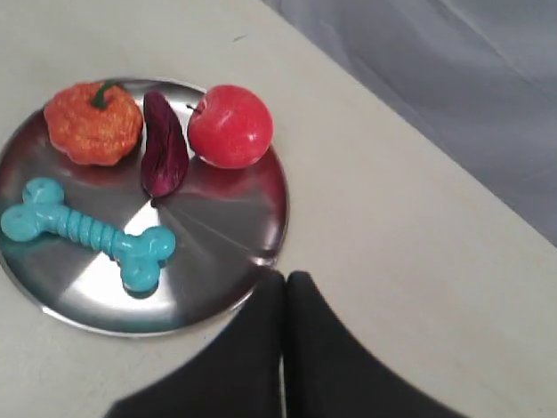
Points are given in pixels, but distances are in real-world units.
The vector from the point at column 63, row 152 to the point at column 446, row 375 has a length of 42.3 centimetres.
The vector from the point at column 55, row 229 to the point at column 515, row 62 has a length of 73.1 centimetres.
The vector from the point at column 369, row 264 to the point at column 445, row 33 has a length of 51.6 centimetres.
